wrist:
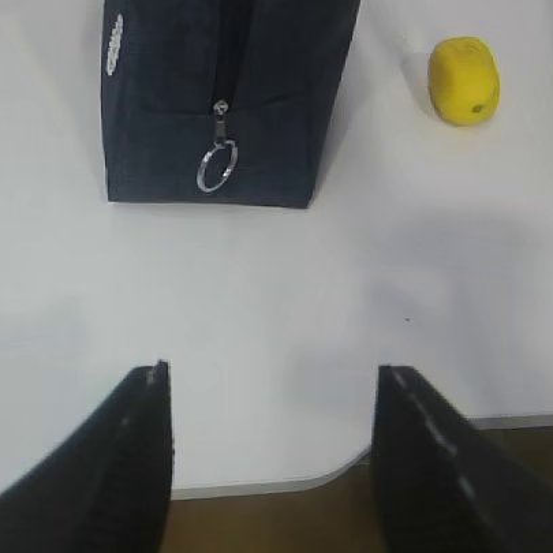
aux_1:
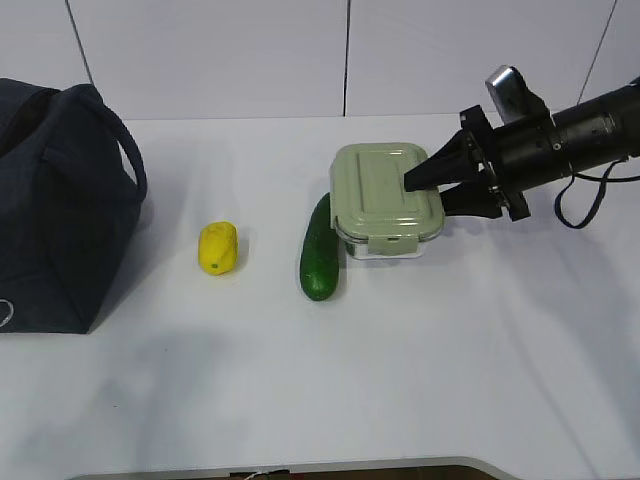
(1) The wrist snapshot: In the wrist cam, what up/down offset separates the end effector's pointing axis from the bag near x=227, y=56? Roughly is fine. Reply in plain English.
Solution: Target offset 0.04 metres up.
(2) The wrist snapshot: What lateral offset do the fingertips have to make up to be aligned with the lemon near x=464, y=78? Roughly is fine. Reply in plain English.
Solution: About 0.14 metres right, I think.
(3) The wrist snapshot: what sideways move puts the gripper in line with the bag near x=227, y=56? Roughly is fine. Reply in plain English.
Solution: Close to 0.02 metres left.
